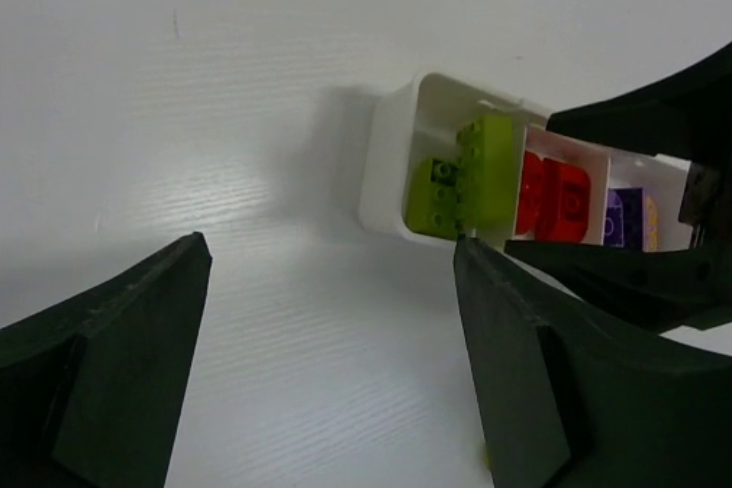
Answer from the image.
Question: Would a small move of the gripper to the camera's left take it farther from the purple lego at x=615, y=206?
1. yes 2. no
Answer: 1

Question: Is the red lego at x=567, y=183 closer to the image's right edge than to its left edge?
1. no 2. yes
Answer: 2

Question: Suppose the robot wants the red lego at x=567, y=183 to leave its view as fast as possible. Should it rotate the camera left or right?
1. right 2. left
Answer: 2

